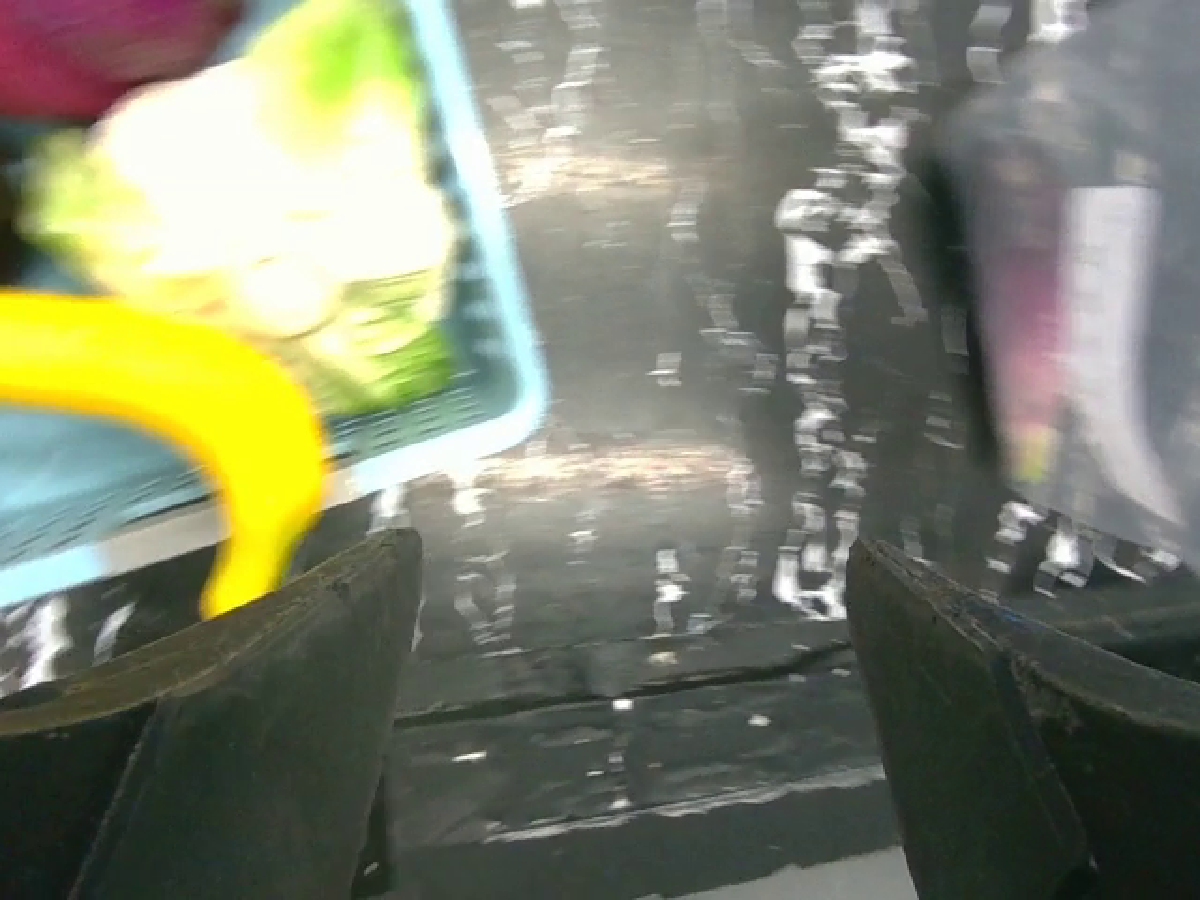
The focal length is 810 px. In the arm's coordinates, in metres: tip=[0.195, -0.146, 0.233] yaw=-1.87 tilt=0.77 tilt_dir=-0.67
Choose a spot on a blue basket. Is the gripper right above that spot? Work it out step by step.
Blue basket: at (23, 505)
Spot straight below the gripper: (504, 447)
Error right in the image ≈ -0.167 m
Error up in the image ≈ -0.025 m
Image right, in the arm's axes = (cos(yaw), sin(yaw)) = (cos(-1.87), sin(-1.87)) = (-0.295, -0.956)
Image up, in the arm's axes = (-sin(yaw), cos(yaw)) = (0.956, -0.295)
Move = error right × image right + error up × image up = -0.167 × (-0.295, -0.956) + (-0.025) × (0.956, -0.295) = (0.025, 0.167) m
Target = tip + move = (0.195, -0.146) + (0.025, 0.167) = (0.220, 0.021) m
Length of the move = √(0.025² + 0.167²) = 0.169 m
Lined up (within 0.02 m)? 0.169 ≥ 0.02, so no
